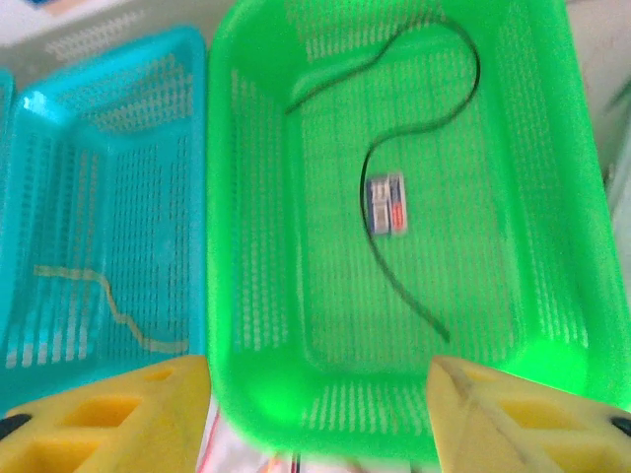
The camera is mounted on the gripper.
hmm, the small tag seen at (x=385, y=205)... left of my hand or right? Right
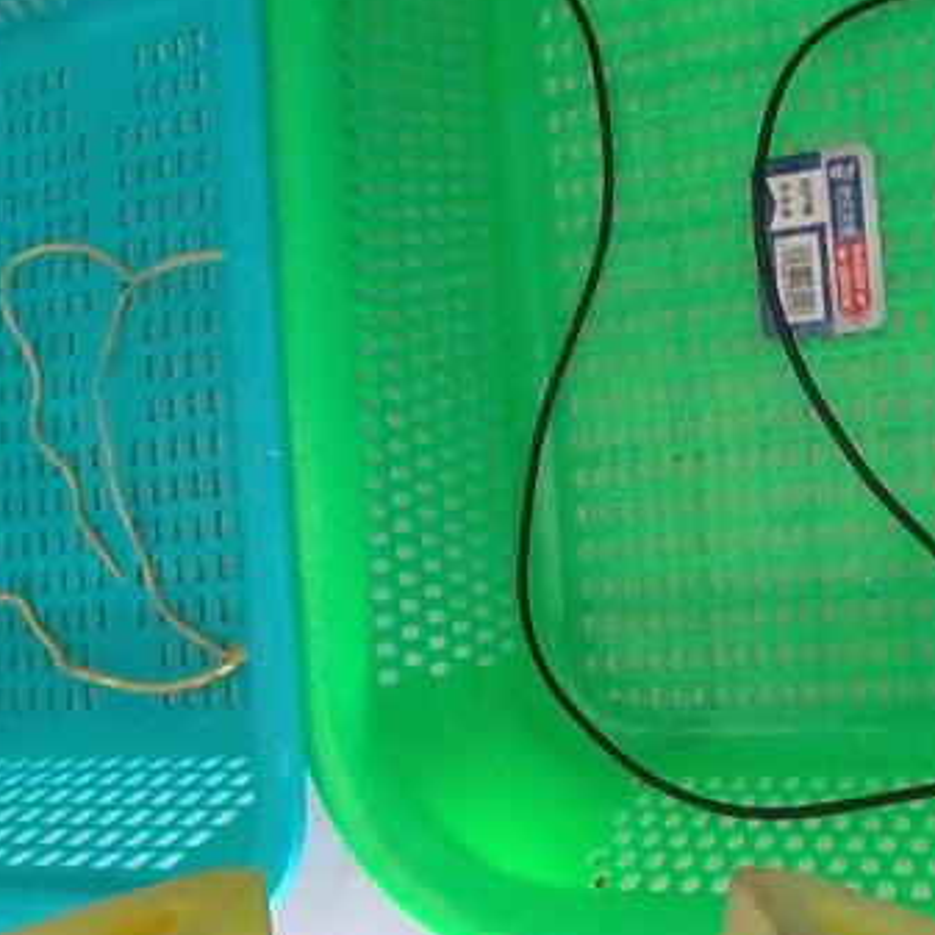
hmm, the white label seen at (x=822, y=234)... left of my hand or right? Right
